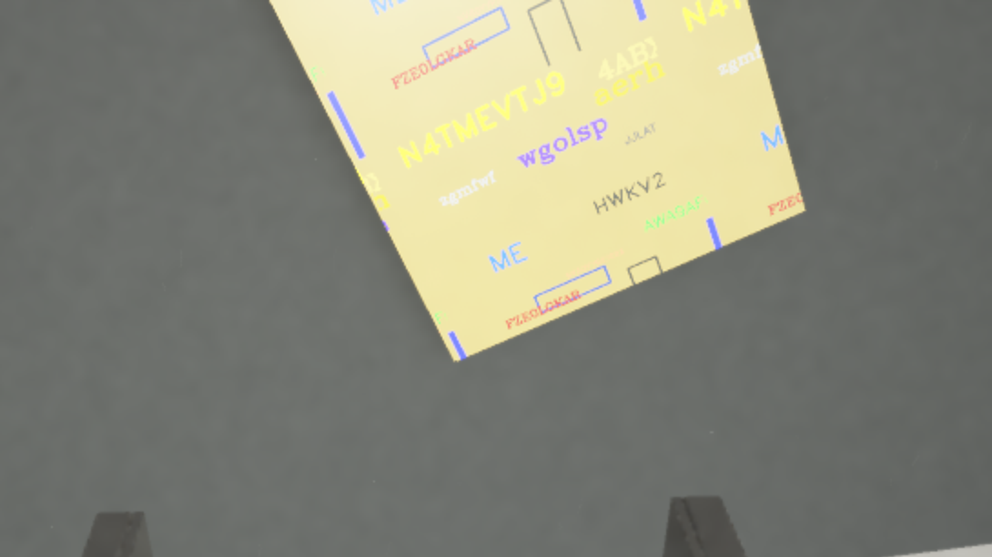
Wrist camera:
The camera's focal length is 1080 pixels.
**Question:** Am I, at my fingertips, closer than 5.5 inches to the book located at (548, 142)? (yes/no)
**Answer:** No.

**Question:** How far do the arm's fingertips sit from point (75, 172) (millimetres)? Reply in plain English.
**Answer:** Measured from the fingertips, point (75, 172) is 325 millimetres away.

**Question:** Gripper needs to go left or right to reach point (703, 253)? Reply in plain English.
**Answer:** In this image, point (703, 253) sits on the gripper's right.

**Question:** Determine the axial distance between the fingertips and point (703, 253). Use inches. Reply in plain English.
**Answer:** The axial distance from the jaws to point (703, 253) is 11.6 inches.

